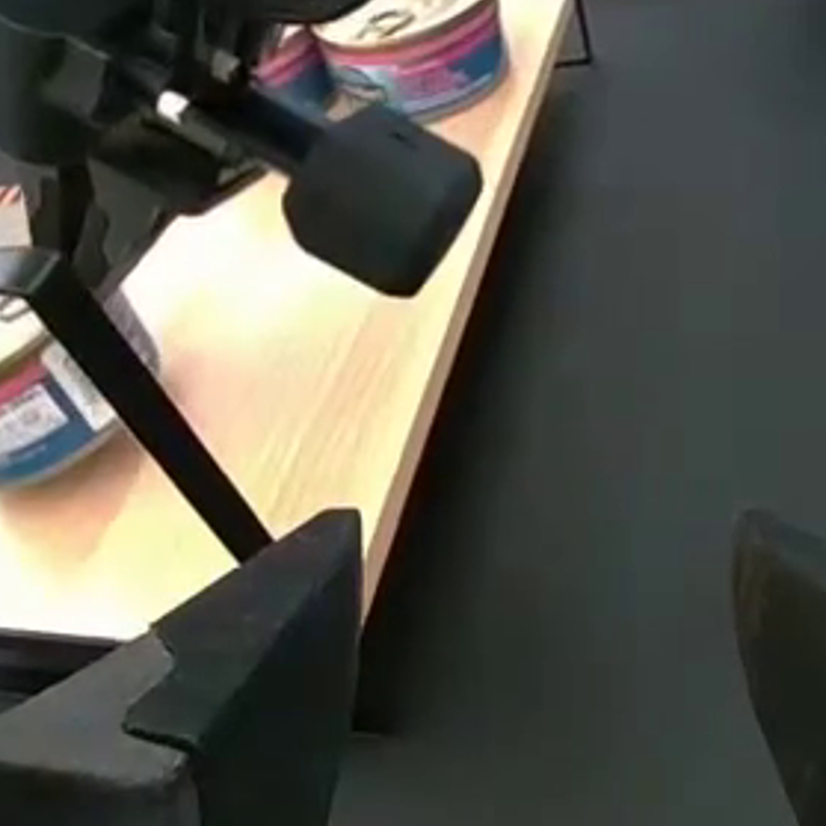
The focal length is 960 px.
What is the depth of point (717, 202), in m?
0.413
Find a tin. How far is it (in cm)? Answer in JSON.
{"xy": [418, 48], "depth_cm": 41.3}
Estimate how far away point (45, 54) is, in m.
0.180
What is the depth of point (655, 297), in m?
0.381
